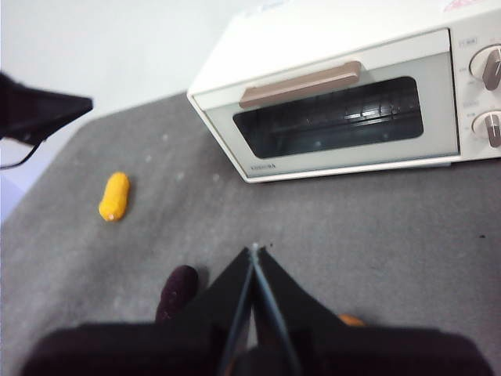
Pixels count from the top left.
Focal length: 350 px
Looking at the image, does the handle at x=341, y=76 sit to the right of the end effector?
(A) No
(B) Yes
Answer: B
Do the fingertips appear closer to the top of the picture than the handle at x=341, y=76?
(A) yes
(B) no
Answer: B
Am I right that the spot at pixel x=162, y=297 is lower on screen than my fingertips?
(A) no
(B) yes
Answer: B
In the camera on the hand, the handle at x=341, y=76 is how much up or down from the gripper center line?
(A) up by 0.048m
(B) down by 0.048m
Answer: A
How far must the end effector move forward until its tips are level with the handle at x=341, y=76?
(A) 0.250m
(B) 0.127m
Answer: A
